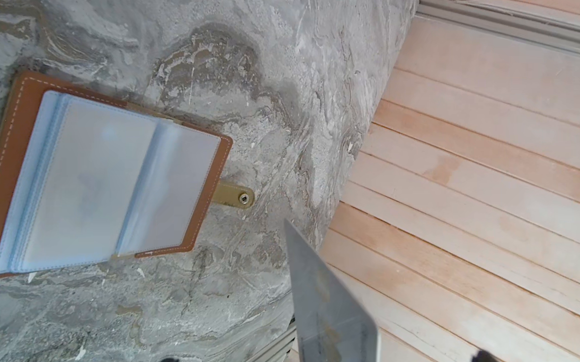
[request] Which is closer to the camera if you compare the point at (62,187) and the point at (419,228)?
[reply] the point at (62,187)
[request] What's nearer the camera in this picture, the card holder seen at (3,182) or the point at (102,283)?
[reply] the card holder seen at (3,182)
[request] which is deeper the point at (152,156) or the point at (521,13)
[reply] the point at (521,13)
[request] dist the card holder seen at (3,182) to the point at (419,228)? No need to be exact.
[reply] around 68 cm
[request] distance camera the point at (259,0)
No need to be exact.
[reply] around 29 cm
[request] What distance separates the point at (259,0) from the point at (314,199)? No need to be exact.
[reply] around 34 cm
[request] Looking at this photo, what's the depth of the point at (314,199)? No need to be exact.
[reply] around 57 cm
